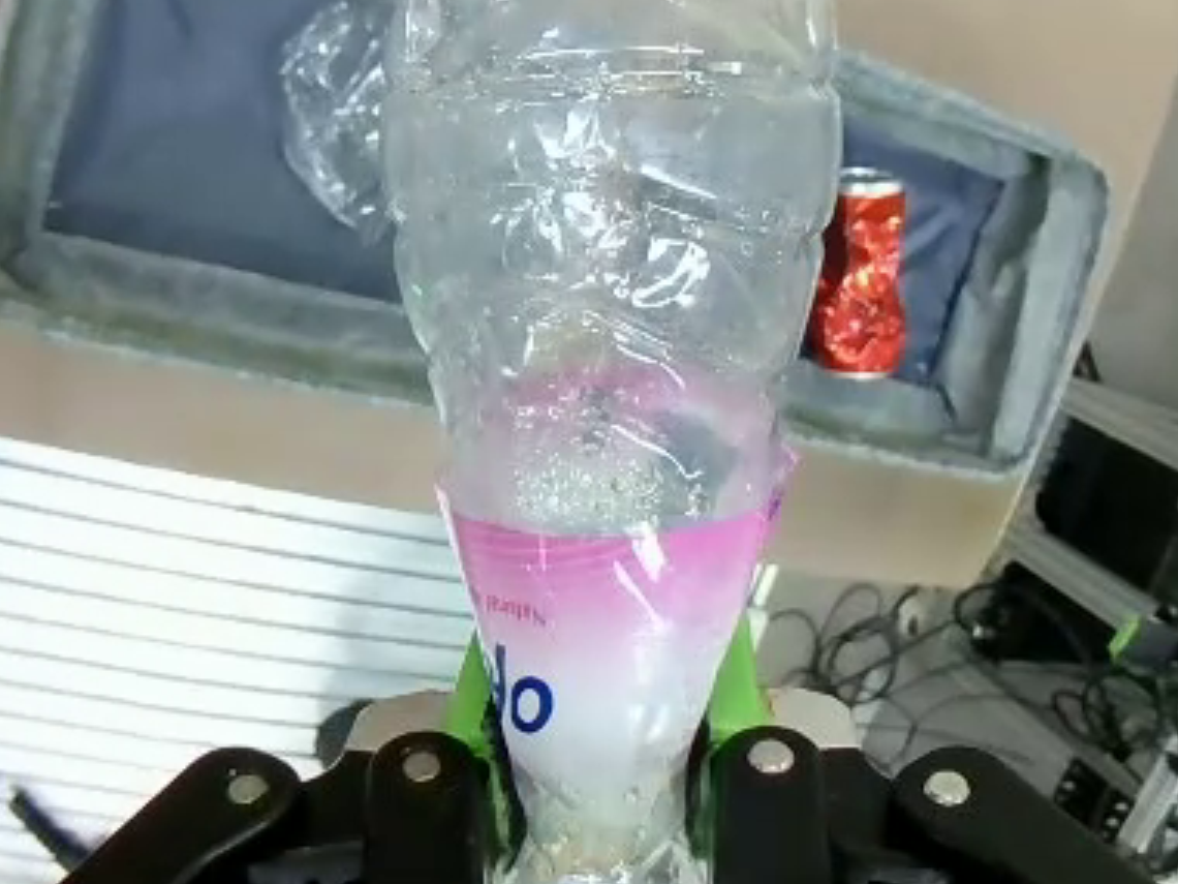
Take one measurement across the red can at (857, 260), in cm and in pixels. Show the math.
Actual size ≈ 13.0 cm
Edge pixels: (857, 169), (857, 376)
Apparent size = 376 − 169 = 207 px
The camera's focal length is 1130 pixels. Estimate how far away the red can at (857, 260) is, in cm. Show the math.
Depth = focal length × actual size / apparent size = 1130 × 13.0 / 207 = 71.0 cm
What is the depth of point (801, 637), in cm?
203.8
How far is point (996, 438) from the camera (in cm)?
71.5
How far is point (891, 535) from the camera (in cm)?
80.5
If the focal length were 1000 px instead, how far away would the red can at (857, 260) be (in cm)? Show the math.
Depth = focal length × actual size / apparent size = 1000 × 13.0 / 207 = 62.8 cm
